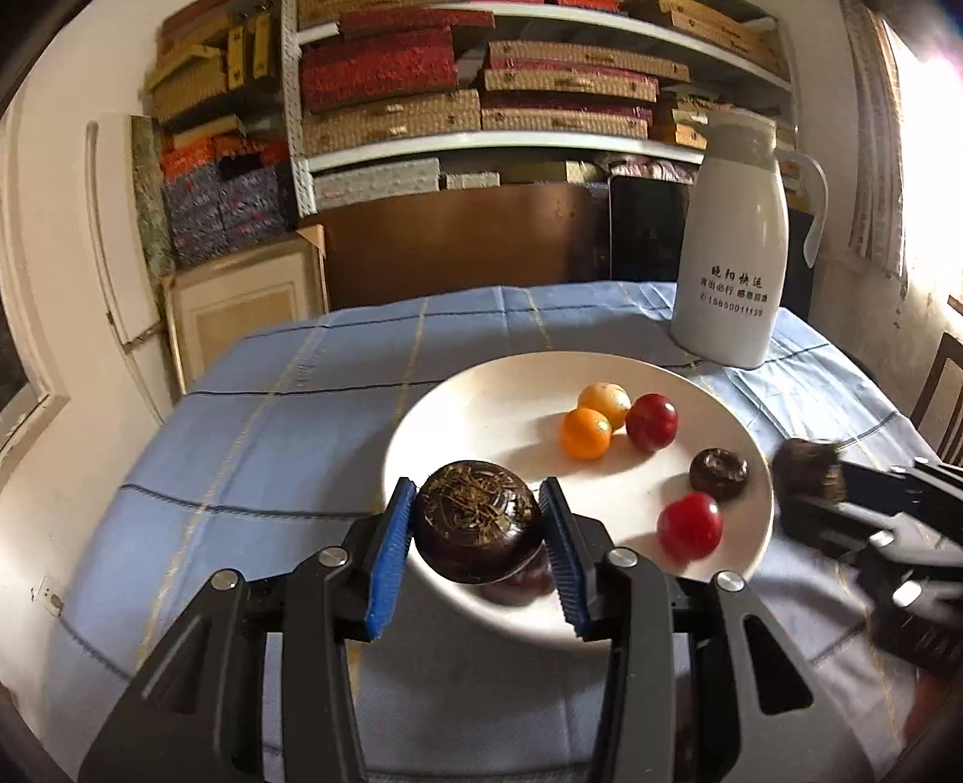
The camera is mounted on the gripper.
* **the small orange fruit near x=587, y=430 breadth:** 35 millimetres
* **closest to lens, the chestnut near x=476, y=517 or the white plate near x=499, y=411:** the chestnut
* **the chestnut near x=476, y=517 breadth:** 39 millimetres
